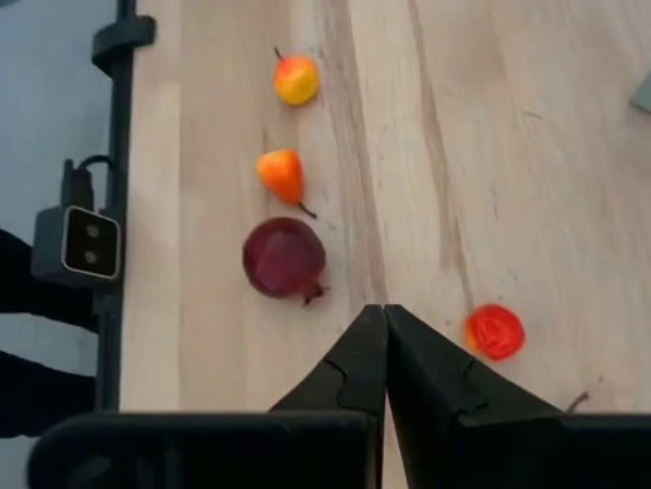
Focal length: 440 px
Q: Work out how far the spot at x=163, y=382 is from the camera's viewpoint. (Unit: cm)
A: Roughly 29.0 centimeters from the viewpoint.
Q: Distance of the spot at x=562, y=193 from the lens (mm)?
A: 250 millimeters, roughly.
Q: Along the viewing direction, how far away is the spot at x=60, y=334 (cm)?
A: 127.4 centimeters from the camera.
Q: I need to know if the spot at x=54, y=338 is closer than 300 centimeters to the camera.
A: Yep.
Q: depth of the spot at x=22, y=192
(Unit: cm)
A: Looks like 152.0 centimeters.
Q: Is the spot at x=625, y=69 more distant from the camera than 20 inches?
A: Nope.
